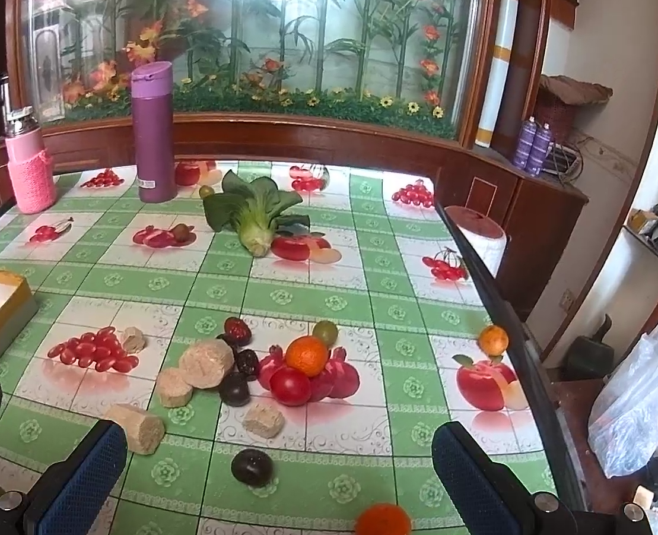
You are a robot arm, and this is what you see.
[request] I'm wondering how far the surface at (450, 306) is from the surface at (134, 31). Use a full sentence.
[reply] The distance of the surface at (134, 31) from the surface at (450, 306) is about 1.346 meters.
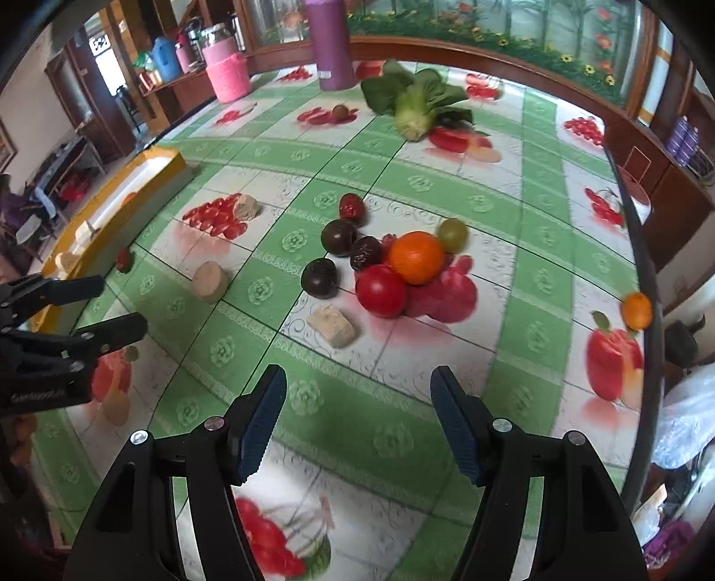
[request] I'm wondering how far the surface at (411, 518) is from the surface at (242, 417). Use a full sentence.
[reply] The distance of the surface at (242, 417) from the surface at (411, 518) is about 0.114 meters.
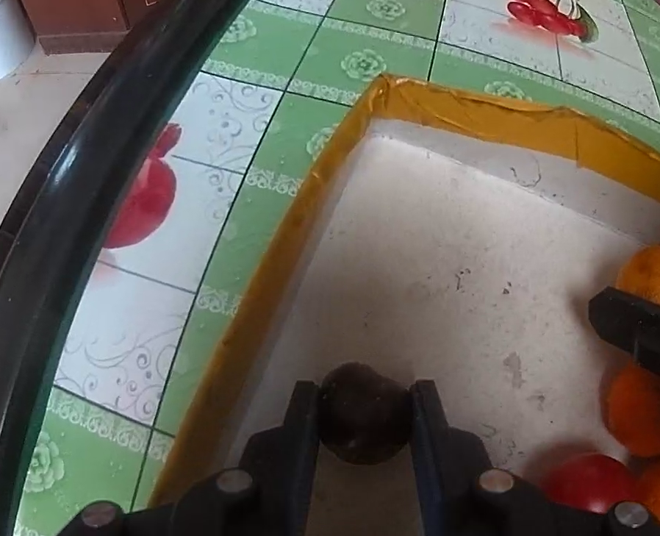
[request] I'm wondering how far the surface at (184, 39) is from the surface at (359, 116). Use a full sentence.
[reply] The distance of the surface at (359, 116) from the surface at (184, 39) is about 0.108 meters.
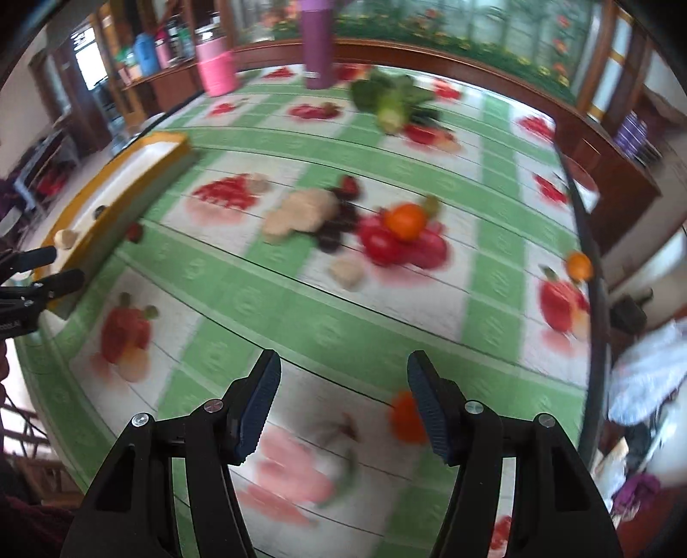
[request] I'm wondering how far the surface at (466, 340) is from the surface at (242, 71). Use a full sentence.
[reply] The distance of the surface at (242, 71) from the surface at (466, 340) is about 0.799 meters.
